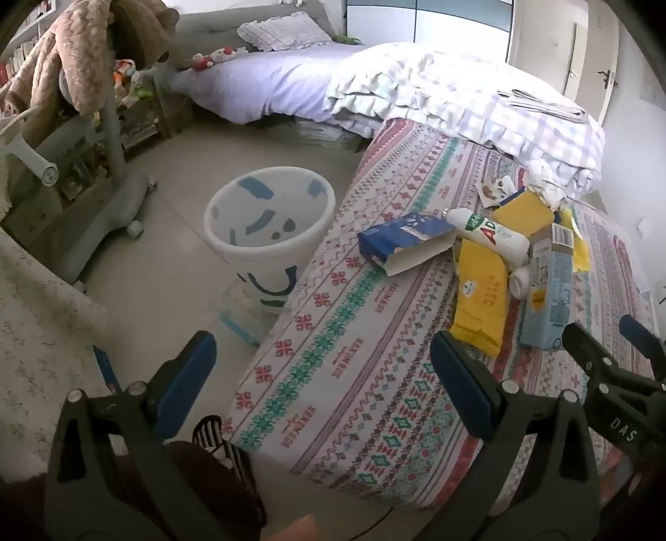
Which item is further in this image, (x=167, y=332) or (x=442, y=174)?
(x=167, y=332)

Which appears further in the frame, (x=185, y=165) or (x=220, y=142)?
(x=220, y=142)

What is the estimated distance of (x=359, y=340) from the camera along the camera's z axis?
0.691 ft

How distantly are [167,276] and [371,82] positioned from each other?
0.718m

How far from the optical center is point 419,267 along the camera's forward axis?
25.7cm

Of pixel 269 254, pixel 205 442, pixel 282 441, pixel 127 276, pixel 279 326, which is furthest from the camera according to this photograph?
pixel 127 276

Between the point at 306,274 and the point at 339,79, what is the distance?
54.7cm

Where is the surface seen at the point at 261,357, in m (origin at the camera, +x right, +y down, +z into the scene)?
(-0.052, 0.081, 0.202)

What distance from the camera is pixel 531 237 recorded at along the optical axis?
0.243 metres

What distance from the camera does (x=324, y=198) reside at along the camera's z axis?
36.6 cm

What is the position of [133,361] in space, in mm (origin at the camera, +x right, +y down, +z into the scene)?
(-473, 248, 475)

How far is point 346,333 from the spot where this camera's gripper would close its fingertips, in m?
0.091

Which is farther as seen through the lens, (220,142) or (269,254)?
(220,142)

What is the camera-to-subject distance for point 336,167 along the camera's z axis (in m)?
0.930

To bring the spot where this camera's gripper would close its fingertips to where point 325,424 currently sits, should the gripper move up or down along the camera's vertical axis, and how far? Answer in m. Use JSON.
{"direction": "down", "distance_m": 0.089}

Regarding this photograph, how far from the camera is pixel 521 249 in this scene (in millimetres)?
214

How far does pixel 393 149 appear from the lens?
413mm

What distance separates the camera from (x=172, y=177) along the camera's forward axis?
0.950 metres

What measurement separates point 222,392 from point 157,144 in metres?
1.514

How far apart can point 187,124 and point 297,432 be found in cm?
185.6

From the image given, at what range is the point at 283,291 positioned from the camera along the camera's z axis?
1.202 ft

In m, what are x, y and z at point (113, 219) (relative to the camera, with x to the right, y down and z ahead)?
(-0.734, -0.148, 0.667)

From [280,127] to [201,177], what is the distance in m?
0.481

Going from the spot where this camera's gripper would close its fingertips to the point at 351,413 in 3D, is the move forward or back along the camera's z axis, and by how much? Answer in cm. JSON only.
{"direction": "forward", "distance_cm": 4.1}

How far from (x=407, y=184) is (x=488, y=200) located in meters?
0.131

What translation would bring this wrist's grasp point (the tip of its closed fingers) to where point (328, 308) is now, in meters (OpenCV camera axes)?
(0.005, 0.008, 0.098)

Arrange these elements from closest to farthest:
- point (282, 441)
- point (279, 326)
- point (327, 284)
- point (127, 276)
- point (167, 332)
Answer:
point (282, 441) → point (279, 326) → point (327, 284) → point (167, 332) → point (127, 276)
